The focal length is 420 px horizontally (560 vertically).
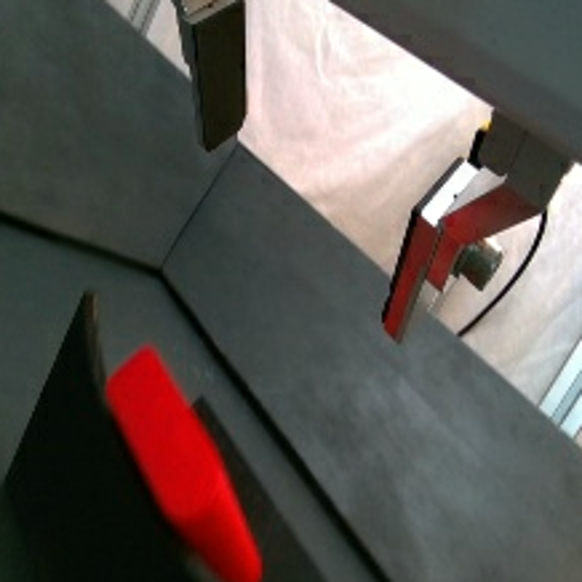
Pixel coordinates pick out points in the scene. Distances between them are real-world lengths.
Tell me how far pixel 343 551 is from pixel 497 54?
30.3 cm

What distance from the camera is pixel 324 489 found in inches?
13.33

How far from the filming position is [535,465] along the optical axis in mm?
363

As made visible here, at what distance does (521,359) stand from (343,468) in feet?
0.88

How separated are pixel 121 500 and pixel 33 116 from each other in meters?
0.32

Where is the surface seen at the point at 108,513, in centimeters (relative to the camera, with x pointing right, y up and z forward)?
(-6.3, -5.8, 14.1)

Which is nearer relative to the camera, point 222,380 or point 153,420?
point 153,420

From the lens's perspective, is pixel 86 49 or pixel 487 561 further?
pixel 86 49

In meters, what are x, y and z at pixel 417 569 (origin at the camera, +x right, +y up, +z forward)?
(0.094, -0.155, 0.310)

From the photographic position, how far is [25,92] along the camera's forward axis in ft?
1.14

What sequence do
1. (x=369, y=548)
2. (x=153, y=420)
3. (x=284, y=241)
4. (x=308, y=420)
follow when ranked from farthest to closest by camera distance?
(x=284, y=241) → (x=308, y=420) → (x=369, y=548) → (x=153, y=420)

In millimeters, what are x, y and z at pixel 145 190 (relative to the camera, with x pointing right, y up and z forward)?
(-160, 83, 454)

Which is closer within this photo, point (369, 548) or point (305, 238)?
point (369, 548)

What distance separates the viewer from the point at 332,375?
40.0cm

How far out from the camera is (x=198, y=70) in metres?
0.14

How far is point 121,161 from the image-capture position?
430 mm

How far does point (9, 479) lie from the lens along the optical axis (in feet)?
0.57

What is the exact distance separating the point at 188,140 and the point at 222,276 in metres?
0.15

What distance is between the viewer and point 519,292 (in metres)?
0.51

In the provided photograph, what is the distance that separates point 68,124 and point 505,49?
406mm

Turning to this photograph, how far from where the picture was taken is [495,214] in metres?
0.10

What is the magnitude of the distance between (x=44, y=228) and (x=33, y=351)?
14.0 cm

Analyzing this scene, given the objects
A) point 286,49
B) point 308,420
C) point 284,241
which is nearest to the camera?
point 308,420
